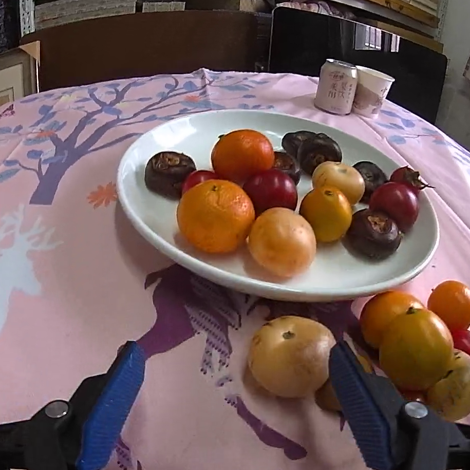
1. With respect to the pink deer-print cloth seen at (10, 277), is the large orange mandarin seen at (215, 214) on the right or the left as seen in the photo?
Right.
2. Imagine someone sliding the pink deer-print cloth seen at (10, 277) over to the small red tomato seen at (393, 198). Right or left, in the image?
Right.
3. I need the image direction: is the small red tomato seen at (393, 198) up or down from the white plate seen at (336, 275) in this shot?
Up.
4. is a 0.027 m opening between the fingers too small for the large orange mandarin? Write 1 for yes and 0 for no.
1
